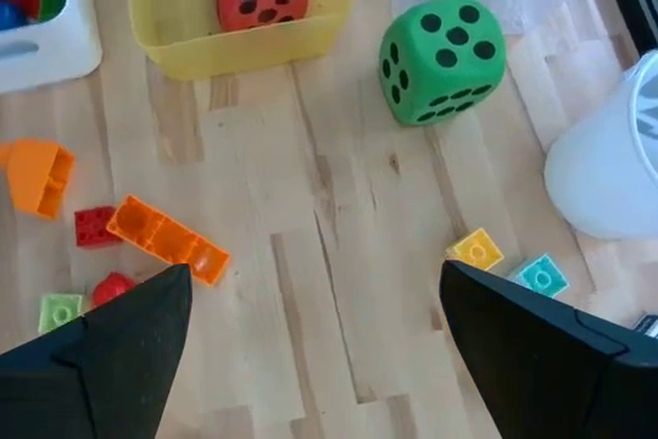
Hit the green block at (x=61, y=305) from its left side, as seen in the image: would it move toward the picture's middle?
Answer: yes
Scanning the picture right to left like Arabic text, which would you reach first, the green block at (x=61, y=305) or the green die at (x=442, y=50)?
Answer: the green die
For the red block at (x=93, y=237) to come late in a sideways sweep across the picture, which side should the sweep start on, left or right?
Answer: right
